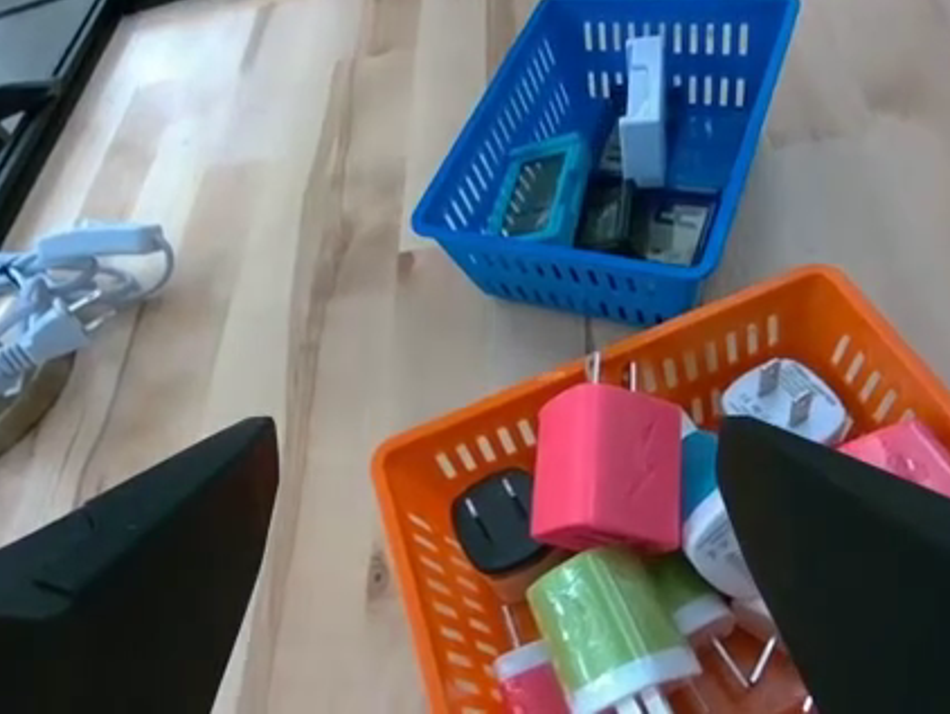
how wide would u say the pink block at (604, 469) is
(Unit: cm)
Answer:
3.8 cm
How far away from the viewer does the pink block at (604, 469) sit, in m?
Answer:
0.184 m
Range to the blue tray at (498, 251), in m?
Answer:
0.272 m
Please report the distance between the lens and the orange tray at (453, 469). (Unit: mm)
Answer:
232 mm
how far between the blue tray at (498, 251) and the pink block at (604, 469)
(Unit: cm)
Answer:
11.0 cm
